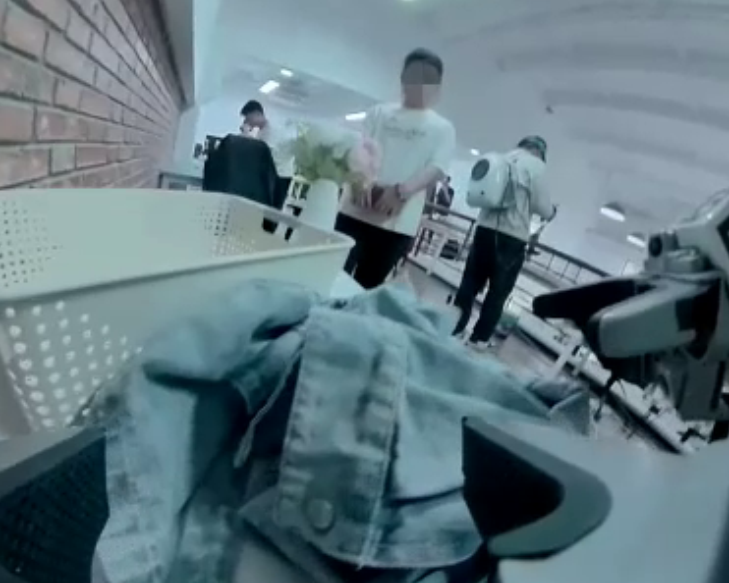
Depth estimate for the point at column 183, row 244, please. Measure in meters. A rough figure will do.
0.38 meters
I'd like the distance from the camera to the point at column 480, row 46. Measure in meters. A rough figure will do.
3.06 meters
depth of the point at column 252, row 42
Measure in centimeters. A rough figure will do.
228 centimeters
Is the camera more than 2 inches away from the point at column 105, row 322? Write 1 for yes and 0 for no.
1
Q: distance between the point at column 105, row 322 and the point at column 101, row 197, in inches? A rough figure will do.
10 inches
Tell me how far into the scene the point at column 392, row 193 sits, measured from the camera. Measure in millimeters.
1258 millimeters
